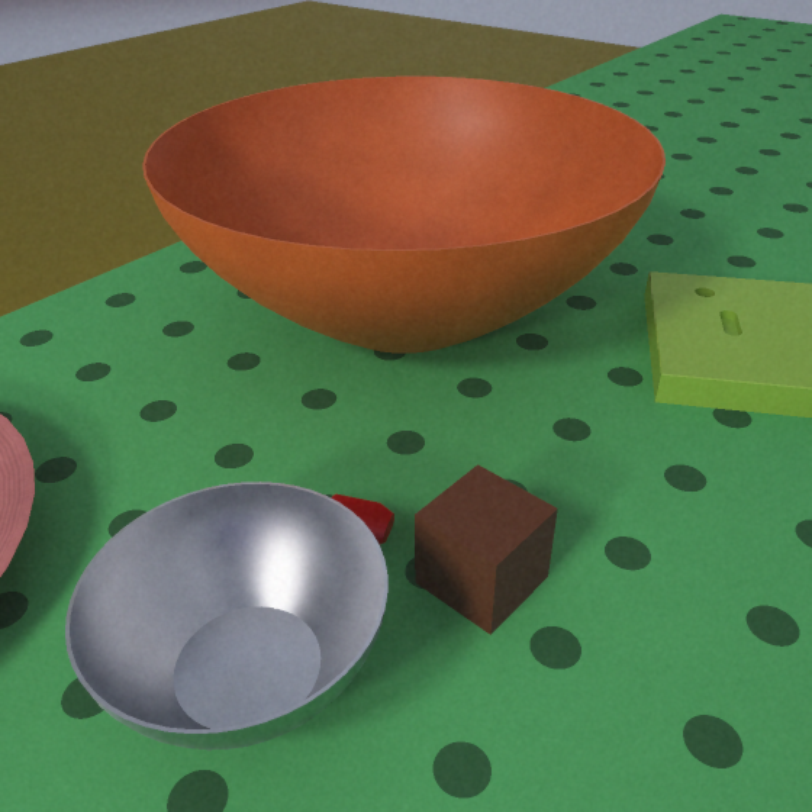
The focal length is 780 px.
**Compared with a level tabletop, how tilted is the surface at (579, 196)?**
50°

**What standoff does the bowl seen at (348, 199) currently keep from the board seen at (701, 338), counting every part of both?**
1.6 inches

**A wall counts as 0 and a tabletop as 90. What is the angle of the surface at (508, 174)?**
41°

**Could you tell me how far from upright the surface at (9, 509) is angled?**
72°

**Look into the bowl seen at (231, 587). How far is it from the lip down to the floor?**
1.3 inches

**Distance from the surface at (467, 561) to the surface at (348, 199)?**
10.5 inches

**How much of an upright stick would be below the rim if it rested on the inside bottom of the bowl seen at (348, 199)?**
3.3 inches

